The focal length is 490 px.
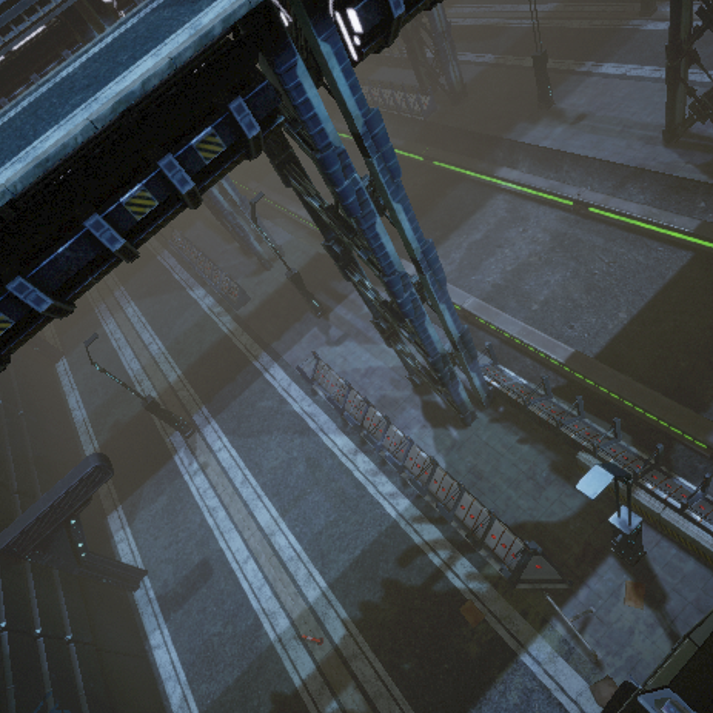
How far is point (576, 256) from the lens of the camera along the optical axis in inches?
758

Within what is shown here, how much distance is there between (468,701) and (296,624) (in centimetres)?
543

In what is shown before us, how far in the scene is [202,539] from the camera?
57.7 feet

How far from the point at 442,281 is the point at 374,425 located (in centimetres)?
649

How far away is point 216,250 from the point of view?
30272 mm

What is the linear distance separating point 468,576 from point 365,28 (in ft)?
40.5

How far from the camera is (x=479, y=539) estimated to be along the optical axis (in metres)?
12.8

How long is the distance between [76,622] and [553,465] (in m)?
14.4

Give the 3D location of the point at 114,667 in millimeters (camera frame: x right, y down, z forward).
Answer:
(-6975, 9066, 14120)

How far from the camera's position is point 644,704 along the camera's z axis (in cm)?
813

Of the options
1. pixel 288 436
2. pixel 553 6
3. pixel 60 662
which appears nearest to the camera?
pixel 60 662

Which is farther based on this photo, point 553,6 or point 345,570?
point 553,6

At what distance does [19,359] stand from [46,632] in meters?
17.7

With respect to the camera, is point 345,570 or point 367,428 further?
point 367,428

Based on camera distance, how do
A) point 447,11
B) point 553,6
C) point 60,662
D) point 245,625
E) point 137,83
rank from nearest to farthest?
point 137,83
point 60,662
point 245,625
point 553,6
point 447,11

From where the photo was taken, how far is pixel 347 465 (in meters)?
16.7

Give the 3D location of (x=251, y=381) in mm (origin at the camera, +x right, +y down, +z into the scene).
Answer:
(-4450, 1170, 21683)

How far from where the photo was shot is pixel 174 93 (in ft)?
23.6

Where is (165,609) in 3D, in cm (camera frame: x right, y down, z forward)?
(-640, 857, 1646)

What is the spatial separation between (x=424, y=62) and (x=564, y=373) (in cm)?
2050

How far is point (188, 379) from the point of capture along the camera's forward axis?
78.0ft

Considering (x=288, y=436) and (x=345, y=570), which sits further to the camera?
(x=288, y=436)

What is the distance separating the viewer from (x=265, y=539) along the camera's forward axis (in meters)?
16.4
